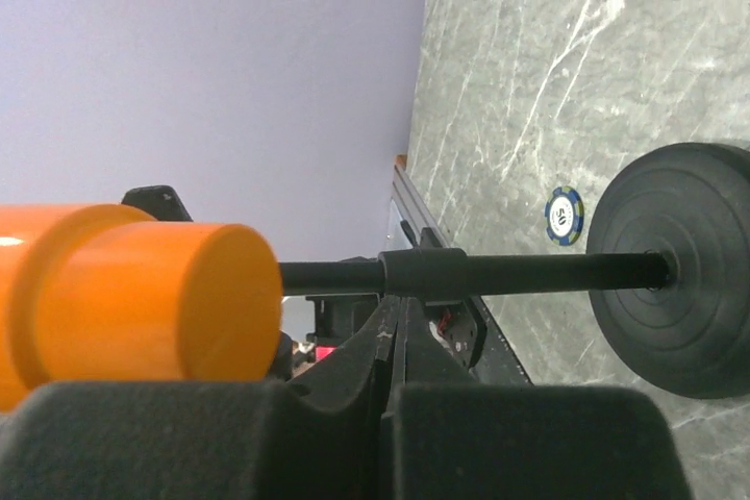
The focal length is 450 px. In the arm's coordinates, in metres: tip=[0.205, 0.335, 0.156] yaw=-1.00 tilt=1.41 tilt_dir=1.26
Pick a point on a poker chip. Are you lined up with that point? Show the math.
Poker chip: pixel (565, 202)
Going straight down, the gripper lands at: (710, 293)
Gap right in the image ~ -0.121 m
Gap up in the image ~ 0.049 m
Image right, in the arm's axes = (cos(yaw), sin(yaw)) = (cos(-1.00), sin(-1.00)) = (0.540, -0.841)
Image up, in the arm's axes = (-sin(yaw), cos(yaw)) = (0.841, 0.540)
Move = gap right * image right + gap up * image up = -0.121 * (0.540, -0.841) + 0.049 * (0.841, 0.540) = (-0.024, 0.128) m
Target = tip + move = (0.205, 0.335) + (-0.024, 0.128) = (0.181, 0.463) m
Distance to move = sqrt((-0.024)**2 + 0.128**2) = 0.130 m
Lined up (within 0.02 m)? 0.130 >= 0.02, so no
